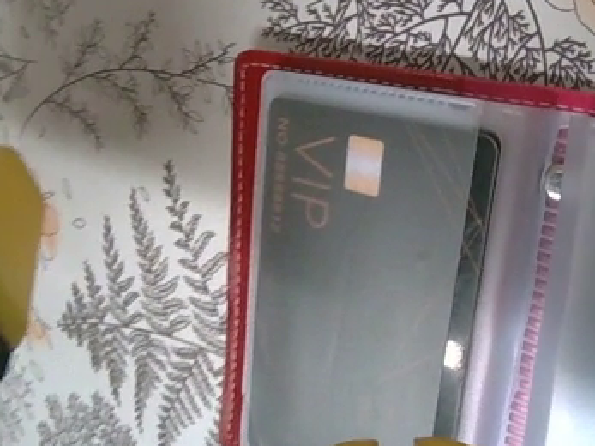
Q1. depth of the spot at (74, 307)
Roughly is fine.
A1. It's roughly 9 inches from the lens.

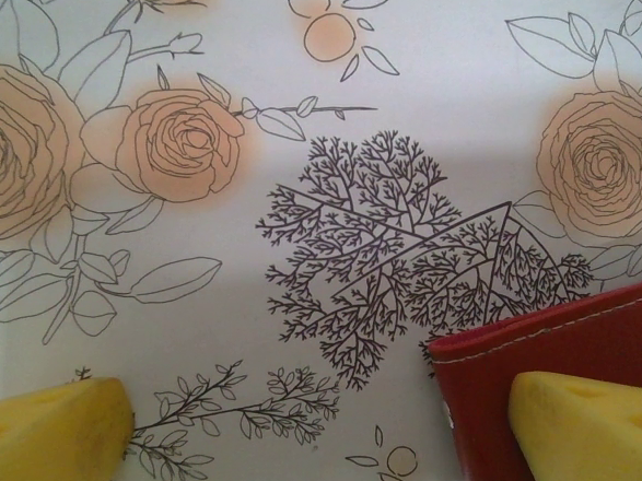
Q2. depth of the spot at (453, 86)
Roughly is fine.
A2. It's roughly 4 inches from the lens.

